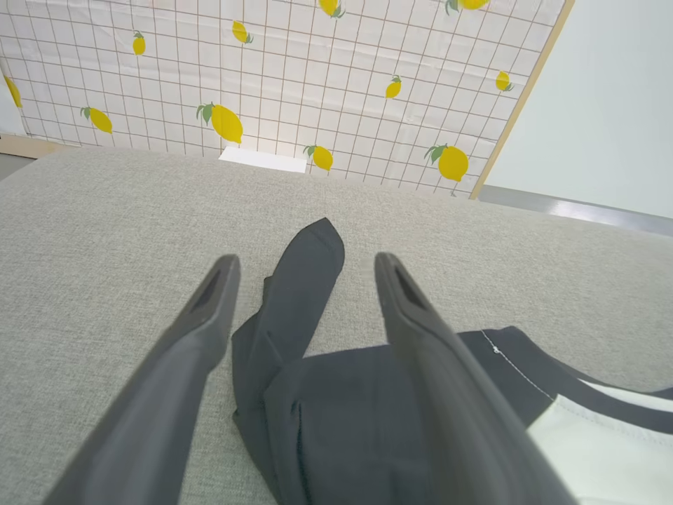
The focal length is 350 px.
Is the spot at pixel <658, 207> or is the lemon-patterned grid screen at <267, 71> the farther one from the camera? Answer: The spot at pixel <658, 207> lies farther out.
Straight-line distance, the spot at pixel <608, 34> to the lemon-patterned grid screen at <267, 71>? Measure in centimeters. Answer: They're about 80.0 centimeters apart.
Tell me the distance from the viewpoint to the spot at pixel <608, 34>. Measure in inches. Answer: It's about 33.0 inches away.
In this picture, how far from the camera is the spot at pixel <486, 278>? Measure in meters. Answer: It's roughly 0.303 meters from the lens.
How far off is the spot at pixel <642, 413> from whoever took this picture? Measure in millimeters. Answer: Its depth is about 212 millimeters.
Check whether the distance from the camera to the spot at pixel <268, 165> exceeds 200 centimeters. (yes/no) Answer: No.
